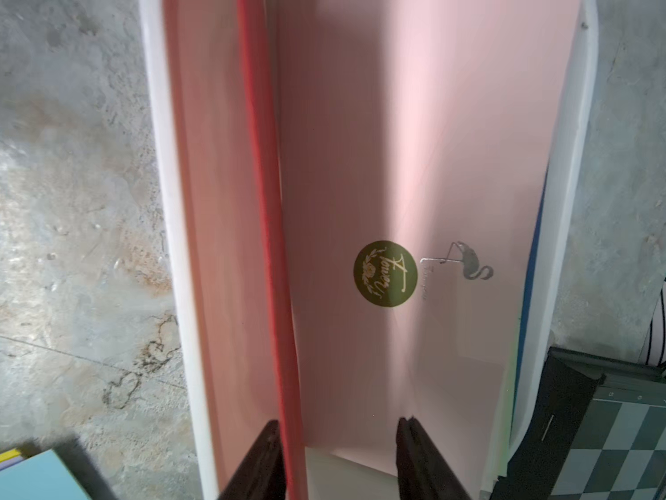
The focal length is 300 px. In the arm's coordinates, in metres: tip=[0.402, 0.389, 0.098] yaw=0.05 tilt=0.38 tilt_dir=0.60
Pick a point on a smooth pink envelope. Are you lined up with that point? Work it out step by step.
Smooth pink envelope: at (387, 138)
Where the gripper would land: (289, 311)
Gap right in the image: about 0.034 m
Gap up in the image: about 0.087 m
Image right, in the arm's axes = (cos(yaw), sin(yaw)) = (cos(0.05), sin(0.05)) = (0.999, 0.050)
Image up, in the arm's axes = (-sin(yaw), cos(yaw)) = (-0.050, 0.999)
Move = gap right * image right + gap up * image up = 0.034 * (0.999, 0.050) + 0.087 * (-0.050, 0.999) = (0.030, 0.089) m
Target = tip + move = (0.402, 0.389) + (0.030, 0.089) = (0.432, 0.478) m
Distance to move = sqrt(0.030^2 + 0.089^2) = 0.094 m
Lined up (within 0.02 m)? 0.094 >= 0.02, so no
